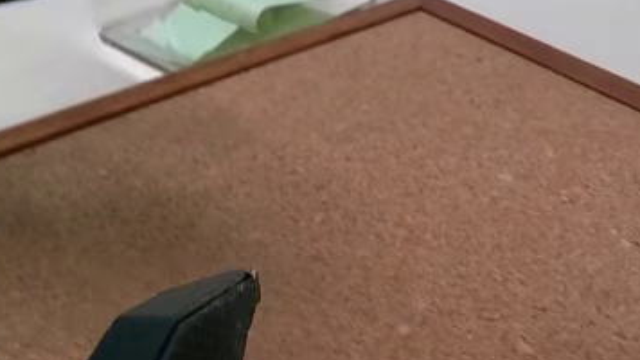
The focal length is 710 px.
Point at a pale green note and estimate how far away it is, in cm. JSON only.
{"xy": [187, 29], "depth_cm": 37.5}
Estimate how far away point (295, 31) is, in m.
0.390
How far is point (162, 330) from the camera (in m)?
0.075
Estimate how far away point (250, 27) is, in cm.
37.9
